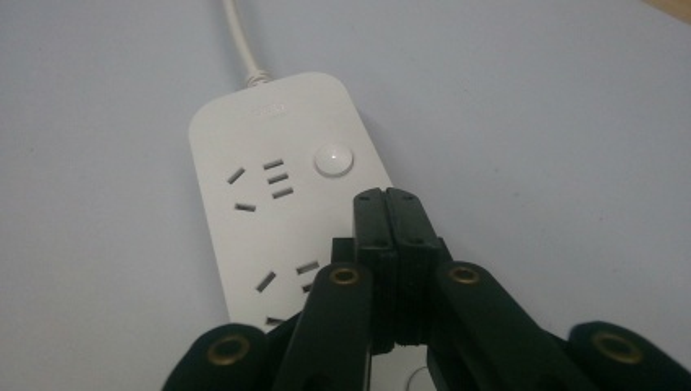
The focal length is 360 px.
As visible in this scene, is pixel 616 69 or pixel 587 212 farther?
pixel 616 69

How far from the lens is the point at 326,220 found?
0.12 meters

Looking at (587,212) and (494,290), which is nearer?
(494,290)

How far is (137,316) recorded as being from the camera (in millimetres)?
141

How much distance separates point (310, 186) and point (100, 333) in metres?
0.10

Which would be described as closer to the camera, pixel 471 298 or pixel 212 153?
pixel 471 298

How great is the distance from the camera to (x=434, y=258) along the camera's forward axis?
0.07 meters

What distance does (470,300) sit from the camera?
0.208 feet

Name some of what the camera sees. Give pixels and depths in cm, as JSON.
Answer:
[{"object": "white counter", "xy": [528, 123], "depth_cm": 18.0}]

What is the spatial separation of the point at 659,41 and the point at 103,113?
1.020 feet

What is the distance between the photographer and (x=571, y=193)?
163 mm

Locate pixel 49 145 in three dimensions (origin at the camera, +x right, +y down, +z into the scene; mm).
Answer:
(-147, -25, 175)

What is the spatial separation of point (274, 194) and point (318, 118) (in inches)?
1.45

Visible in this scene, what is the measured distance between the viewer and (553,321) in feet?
0.46

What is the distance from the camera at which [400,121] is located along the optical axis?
17.9cm

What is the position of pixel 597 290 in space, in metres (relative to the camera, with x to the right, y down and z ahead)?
(0.104, 0.039, 0.145)

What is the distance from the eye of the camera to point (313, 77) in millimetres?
151

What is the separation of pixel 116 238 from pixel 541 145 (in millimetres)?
203
